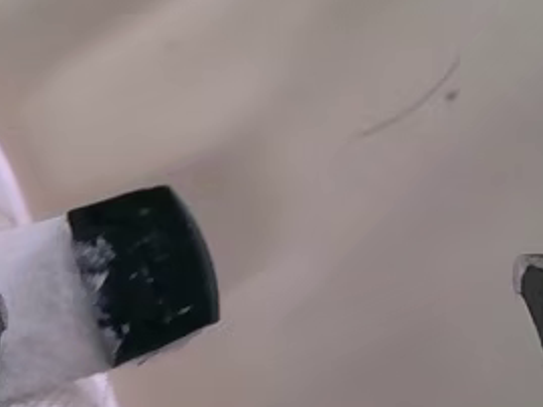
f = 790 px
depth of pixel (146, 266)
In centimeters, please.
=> roughly 12.6 cm
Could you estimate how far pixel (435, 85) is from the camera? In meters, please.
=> roughly 0.156 m
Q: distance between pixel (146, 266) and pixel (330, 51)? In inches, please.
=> roughly 2.4 in
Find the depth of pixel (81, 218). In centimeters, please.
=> roughly 12.9 cm
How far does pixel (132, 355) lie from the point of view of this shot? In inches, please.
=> roughly 4.9 in
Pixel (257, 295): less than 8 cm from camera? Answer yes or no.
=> no
